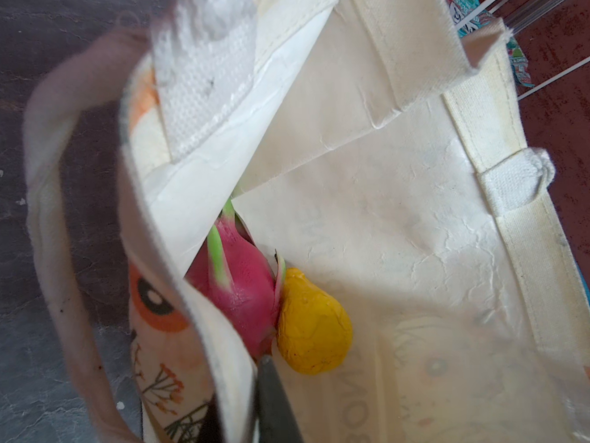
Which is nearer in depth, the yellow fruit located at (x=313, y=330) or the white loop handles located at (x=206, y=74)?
the white loop handles
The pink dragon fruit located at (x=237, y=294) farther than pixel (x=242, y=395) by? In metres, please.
about 0.154 m
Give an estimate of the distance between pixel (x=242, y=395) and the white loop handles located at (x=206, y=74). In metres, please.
about 0.072 m
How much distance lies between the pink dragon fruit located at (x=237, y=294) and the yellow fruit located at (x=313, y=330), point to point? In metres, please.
about 0.072 m
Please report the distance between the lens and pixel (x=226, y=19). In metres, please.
about 0.061 m
